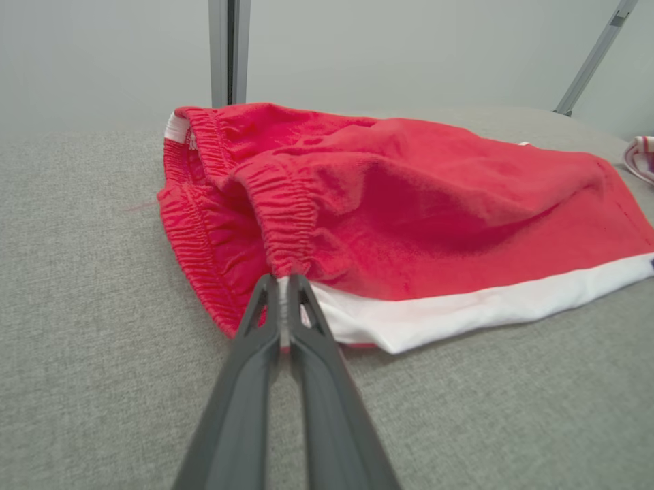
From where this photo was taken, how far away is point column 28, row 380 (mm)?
About 103 millimetres.

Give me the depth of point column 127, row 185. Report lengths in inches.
Close to 7.8 inches.

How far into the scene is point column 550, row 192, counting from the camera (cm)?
21.2 centimetres.

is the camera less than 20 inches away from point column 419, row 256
yes

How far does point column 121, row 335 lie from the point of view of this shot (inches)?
4.8 inches from the camera.

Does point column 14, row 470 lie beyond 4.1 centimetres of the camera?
yes

